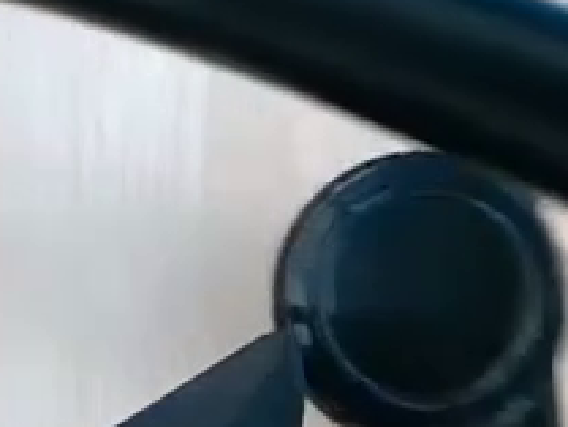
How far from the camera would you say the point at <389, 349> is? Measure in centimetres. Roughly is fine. about 13cm
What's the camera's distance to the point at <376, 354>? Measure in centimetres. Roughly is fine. about 13cm
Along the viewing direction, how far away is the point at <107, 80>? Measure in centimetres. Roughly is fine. about 24cm
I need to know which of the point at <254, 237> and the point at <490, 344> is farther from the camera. the point at <254, 237>
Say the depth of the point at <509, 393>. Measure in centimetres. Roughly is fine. about 13cm
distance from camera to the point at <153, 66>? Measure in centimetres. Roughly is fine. about 24cm
